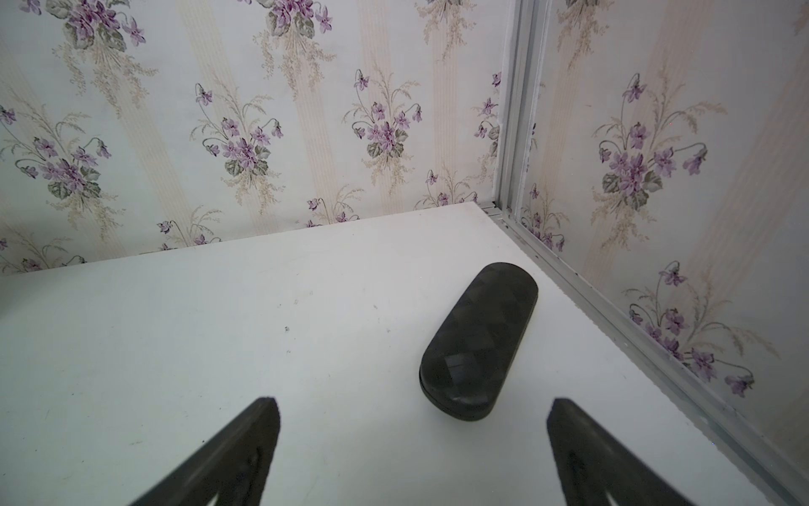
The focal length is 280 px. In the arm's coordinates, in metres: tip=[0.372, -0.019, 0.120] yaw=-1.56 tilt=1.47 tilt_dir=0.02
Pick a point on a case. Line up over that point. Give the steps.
Case: at (479, 342)
Where the gripper would land: below the picture
Offset right in the picture: about 0.050 m
Offset up in the picture: about 0.099 m
Picture right, in the arm's axes = (cos(yaw), sin(yaw)) = (cos(-1.56), sin(-1.56)) = (0.011, -1.000)
Picture up, in the arm's axes = (-sin(yaw), cos(yaw)) = (1.000, 0.011)
Move = offset right * picture right + offset up * picture up = 0.050 * (0.011, -1.000) + 0.099 * (1.000, 0.011) = (0.100, -0.049) m
Target = tip + move = (0.372, -0.019) + (0.100, -0.049) = (0.472, -0.068) m
Length of the move = sqrt(0.100^2 + (-0.049)^2) = 0.111 m
Lined up before moving (within 0.02 m)? 0.111 >= 0.02, so no
